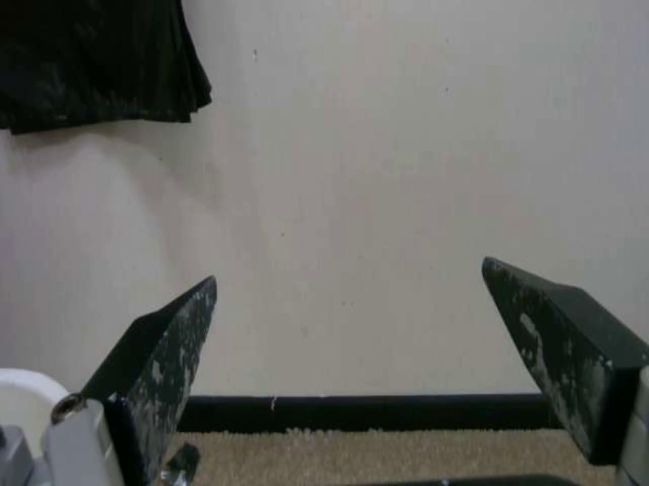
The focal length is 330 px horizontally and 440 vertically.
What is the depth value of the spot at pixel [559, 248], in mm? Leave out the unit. 472
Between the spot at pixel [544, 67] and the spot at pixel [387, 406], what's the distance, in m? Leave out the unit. 0.437
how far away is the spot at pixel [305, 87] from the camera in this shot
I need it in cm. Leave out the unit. 39.7
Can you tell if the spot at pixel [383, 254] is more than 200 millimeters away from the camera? Yep
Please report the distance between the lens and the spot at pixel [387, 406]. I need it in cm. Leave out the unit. 56.7
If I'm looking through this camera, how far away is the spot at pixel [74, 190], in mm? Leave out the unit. 447
